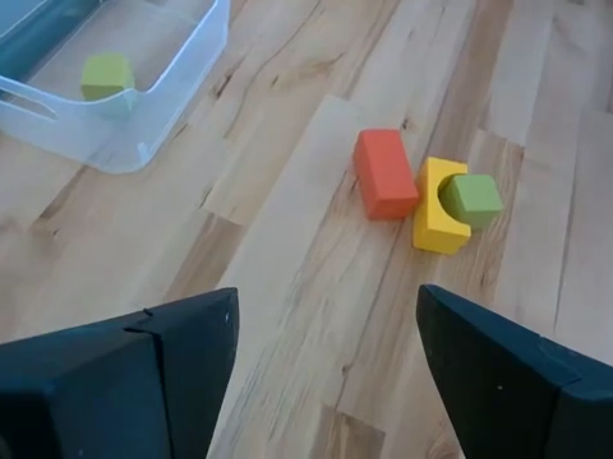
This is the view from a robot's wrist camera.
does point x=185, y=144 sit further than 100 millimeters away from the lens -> yes
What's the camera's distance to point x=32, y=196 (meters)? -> Around 0.280 meters.
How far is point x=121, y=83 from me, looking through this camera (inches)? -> It's roughly 11.5 inches from the lens.
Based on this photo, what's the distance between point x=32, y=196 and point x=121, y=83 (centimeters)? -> roughly 10.2 centimeters
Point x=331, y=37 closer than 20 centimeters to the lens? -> no
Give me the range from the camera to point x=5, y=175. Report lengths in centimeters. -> 28.4 centimeters.
